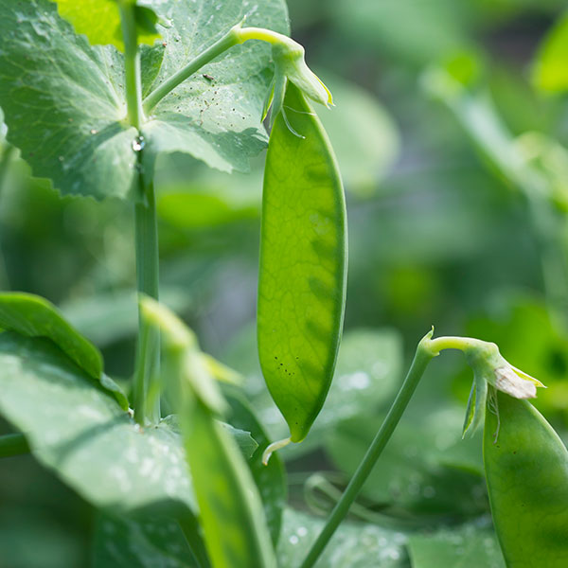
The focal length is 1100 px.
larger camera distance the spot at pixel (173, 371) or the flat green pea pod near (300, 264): flat green pea pod near (300, 264)
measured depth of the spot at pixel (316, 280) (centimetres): 22
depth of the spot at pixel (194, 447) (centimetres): 18
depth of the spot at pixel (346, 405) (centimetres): 31
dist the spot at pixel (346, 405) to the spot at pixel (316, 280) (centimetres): 10
